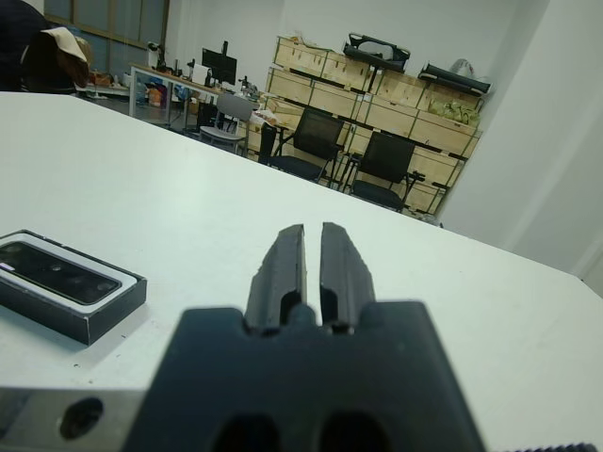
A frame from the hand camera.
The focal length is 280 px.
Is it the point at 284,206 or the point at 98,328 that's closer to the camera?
The point at 98,328.
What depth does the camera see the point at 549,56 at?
197.4cm.
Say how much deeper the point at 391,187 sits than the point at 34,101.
198.9cm.
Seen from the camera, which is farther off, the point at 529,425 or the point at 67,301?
The point at 529,425.
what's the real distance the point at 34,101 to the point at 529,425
100.4cm.
